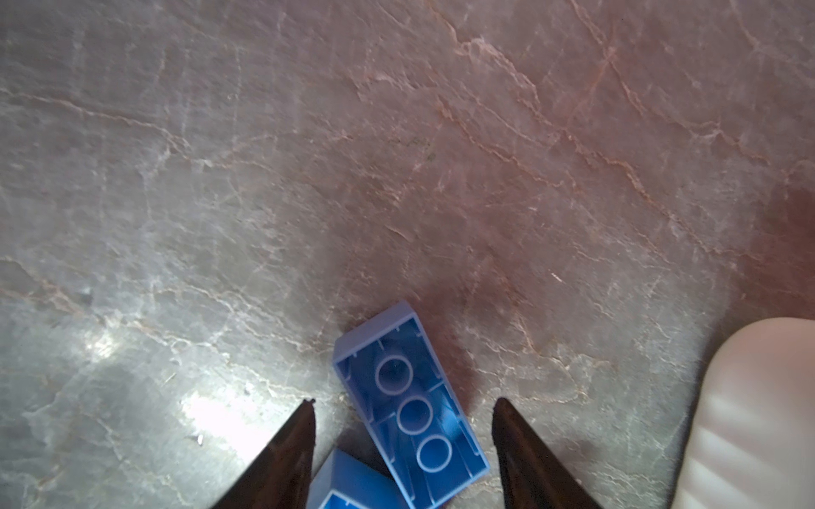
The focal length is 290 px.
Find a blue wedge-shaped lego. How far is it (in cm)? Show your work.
Position in the image: (386, 363)
Edge pixels: (369, 431), (450, 387)
Apparent size = √((450 - 369)² + (431 - 387)²) = 92 px
True size ≈ 3.2 cm
Depth = focal length × true size / apparent size = 290 × 3.2 / 92 = 10.1 cm
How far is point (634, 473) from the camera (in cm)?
14.7
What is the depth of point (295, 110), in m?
0.108
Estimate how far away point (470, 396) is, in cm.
12.9
